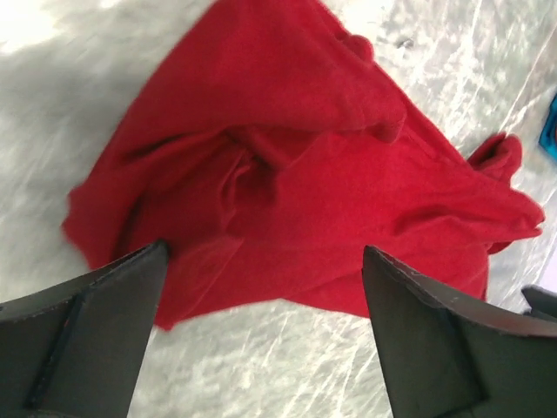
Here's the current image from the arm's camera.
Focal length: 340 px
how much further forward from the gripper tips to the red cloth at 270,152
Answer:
About 66 mm
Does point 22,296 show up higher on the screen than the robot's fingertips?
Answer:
No
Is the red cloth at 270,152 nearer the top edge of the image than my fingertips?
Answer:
Yes
